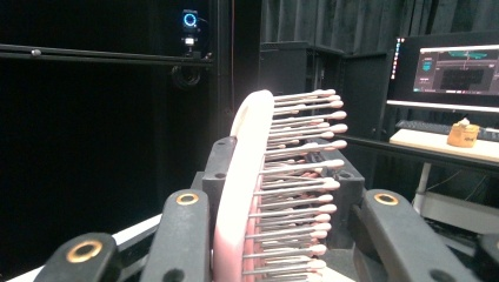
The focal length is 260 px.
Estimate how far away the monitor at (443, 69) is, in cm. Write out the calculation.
True size ≈ 35.0 cm
Edges: (443, 35), (443, 109)
Size in pixels = 109 - 35 = 74 px
Depth = focal length · true size / size in pixels = 260 · 35.0 / 74 = 123.0 cm
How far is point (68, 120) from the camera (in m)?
0.967
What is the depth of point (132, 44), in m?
1.088
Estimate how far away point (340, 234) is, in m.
0.083
